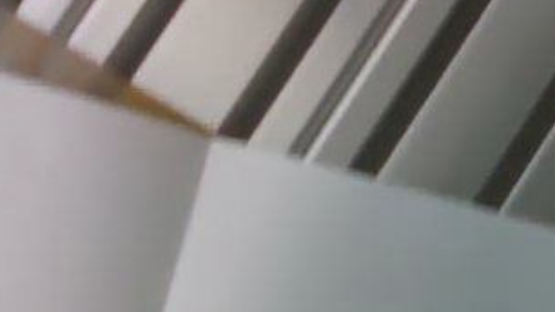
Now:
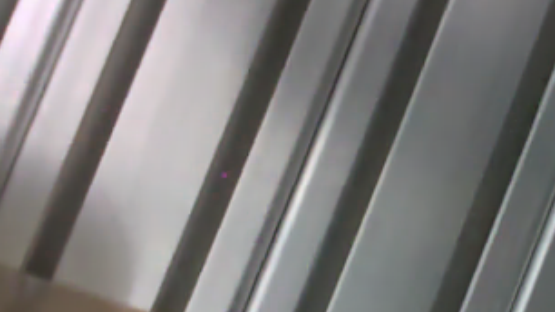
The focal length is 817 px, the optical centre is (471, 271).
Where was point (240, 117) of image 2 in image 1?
out of view
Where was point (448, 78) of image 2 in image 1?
out of view
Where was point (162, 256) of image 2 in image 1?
out of view
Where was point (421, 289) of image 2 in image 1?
[260, 37]
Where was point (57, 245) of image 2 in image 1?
out of view
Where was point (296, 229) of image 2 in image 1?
out of view
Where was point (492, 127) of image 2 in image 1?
out of view
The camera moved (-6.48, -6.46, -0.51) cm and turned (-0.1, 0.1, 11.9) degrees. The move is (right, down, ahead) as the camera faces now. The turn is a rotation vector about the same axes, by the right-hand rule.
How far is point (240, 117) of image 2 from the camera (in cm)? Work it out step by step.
Same point in image 1: out of view, so can't triangulate
Depth by eye ≈ 25.8 cm
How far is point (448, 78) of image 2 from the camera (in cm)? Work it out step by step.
Same point in image 1: out of view, so can't triangulate
Depth by eye ≈ 26.5 cm
